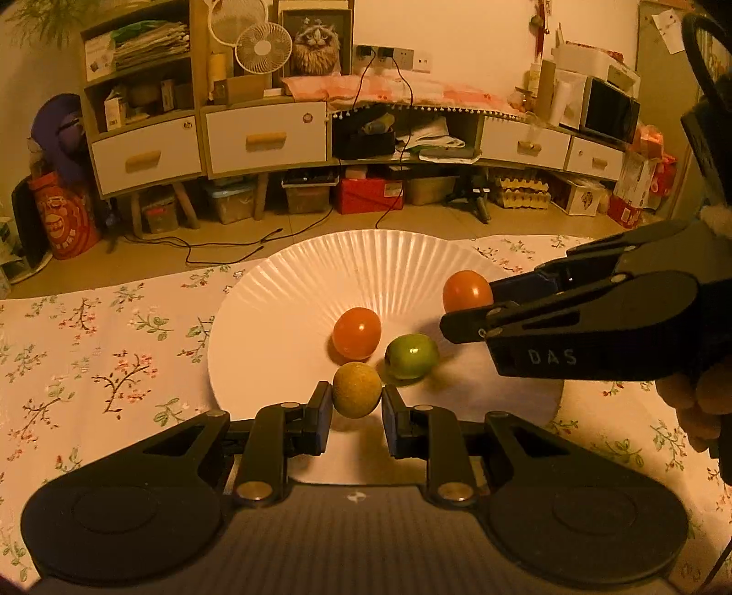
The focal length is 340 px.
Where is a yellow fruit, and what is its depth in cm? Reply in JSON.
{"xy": [355, 397], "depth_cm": 14.3}
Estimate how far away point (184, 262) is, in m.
0.906
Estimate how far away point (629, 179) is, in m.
1.199
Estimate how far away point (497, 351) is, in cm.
12.8
